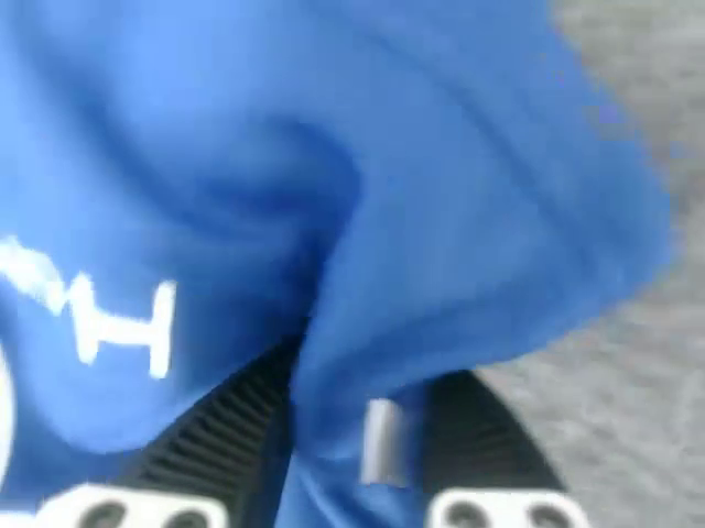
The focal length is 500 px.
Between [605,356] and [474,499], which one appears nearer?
[474,499]

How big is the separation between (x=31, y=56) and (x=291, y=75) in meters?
0.064

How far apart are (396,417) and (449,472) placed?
0.067 ft

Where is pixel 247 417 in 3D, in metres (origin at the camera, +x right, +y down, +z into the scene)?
(-0.023, 0.030, 0.098)

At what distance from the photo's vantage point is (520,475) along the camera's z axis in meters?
0.083

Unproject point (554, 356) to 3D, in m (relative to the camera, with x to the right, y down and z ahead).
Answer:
(0.044, 0.021, 0.113)

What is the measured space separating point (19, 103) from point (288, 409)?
0.319 ft

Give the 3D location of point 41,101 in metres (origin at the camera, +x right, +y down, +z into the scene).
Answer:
(-0.077, -0.039, 0.118)

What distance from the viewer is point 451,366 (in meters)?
0.115

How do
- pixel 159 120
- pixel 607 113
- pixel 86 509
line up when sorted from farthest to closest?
pixel 159 120, pixel 607 113, pixel 86 509

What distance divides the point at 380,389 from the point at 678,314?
66 mm

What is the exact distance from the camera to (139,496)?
0.240ft

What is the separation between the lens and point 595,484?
11.9 cm

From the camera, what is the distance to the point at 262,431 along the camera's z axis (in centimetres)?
9.5

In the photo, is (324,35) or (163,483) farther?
(324,35)

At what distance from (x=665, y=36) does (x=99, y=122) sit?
12.3 centimetres

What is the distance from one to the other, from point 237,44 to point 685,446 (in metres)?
0.132

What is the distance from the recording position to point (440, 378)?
0.365 ft

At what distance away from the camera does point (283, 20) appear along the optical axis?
10.2cm

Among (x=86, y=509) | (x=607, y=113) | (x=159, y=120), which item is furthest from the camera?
(x=159, y=120)

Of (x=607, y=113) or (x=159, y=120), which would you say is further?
(x=159, y=120)

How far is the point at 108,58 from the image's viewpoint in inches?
4.49

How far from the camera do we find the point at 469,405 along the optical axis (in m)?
0.102
